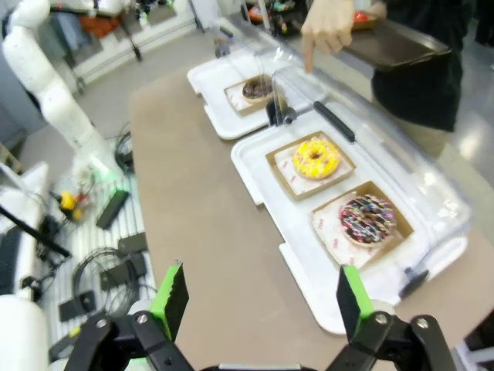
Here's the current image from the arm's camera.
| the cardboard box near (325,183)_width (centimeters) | 14.3 |
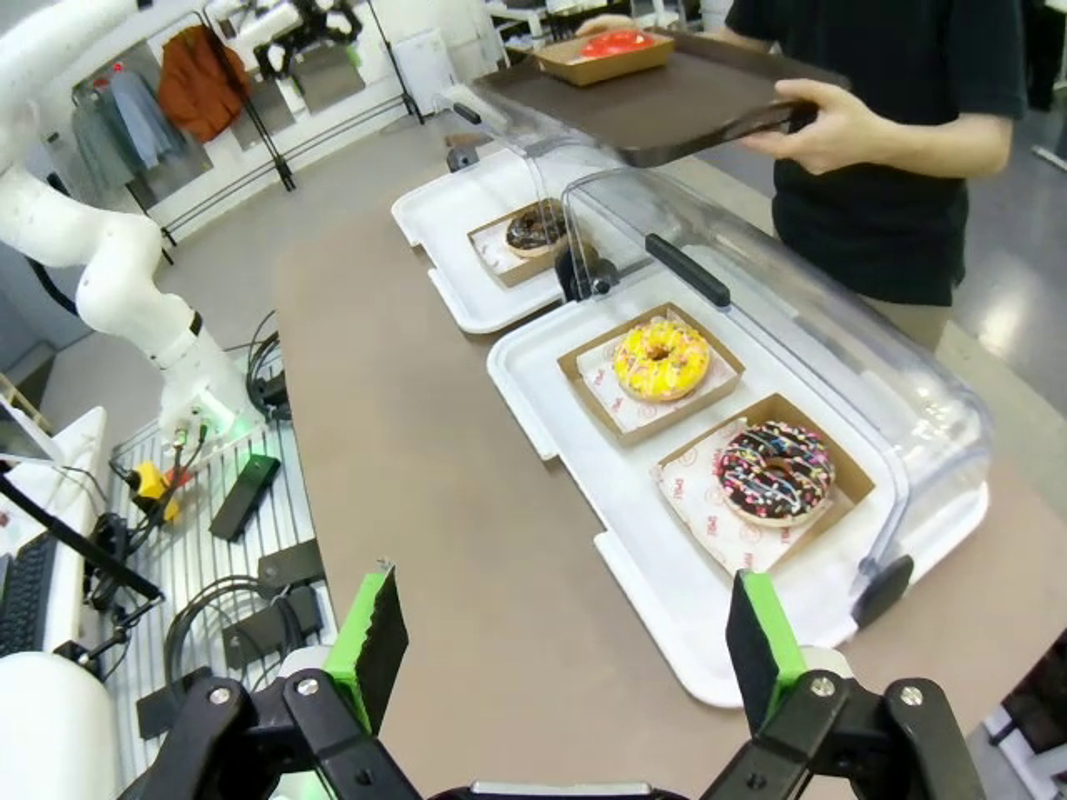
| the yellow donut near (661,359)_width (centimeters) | 9.4 |
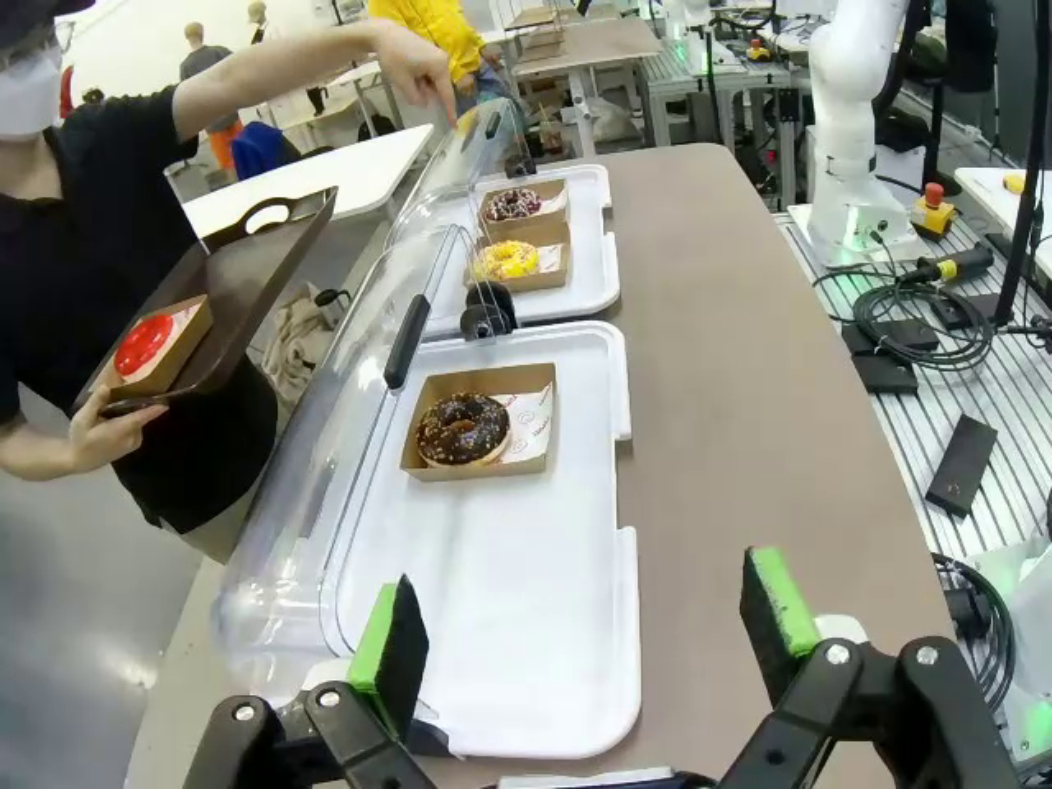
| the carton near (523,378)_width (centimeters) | 14.6 |
